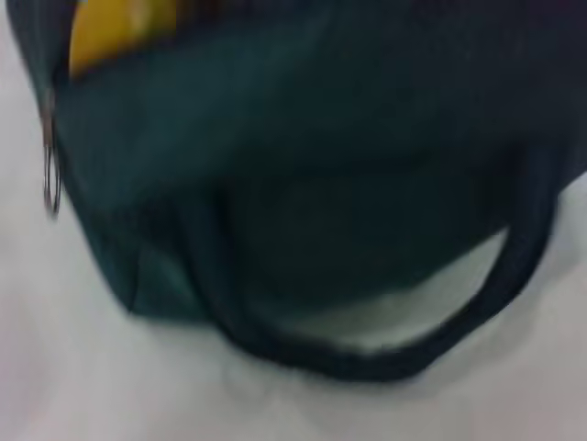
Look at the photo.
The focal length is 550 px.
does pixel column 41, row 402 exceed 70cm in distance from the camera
No
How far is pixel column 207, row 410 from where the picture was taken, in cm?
About 28.3cm
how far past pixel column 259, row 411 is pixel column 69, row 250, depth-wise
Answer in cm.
About 7.0cm
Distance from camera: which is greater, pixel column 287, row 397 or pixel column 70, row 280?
Pixel column 70, row 280
